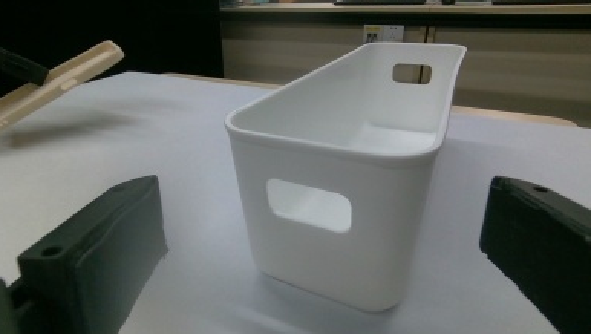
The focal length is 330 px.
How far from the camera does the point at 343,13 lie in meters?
1.207

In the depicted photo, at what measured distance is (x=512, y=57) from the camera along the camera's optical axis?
4.244 feet

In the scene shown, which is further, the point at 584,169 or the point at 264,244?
the point at 584,169

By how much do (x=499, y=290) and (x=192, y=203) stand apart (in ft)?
0.719

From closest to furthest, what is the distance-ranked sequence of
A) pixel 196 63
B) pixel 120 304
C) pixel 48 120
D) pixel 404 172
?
pixel 120 304
pixel 404 172
pixel 48 120
pixel 196 63

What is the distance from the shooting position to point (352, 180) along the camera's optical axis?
13.1 centimetres

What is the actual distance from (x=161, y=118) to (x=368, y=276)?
1.250 ft

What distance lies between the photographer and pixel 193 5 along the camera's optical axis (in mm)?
1399

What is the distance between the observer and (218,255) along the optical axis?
21.6 centimetres

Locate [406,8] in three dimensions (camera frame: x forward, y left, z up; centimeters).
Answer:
(116.2, -38.9, 55.6)

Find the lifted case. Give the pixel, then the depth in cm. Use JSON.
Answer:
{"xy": [48, 86], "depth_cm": 38.4}

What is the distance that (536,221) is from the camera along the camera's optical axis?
76 millimetres

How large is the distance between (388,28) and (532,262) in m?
1.499

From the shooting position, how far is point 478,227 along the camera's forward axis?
0.240 meters

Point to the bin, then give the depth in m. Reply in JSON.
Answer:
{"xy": [349, 172], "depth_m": 0.129}

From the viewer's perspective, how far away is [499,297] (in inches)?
7.34

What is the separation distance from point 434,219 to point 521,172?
0.122 m

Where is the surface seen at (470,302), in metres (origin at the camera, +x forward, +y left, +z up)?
(0.184, -0.097, -0.075)

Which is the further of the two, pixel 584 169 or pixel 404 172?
pixel 584 169
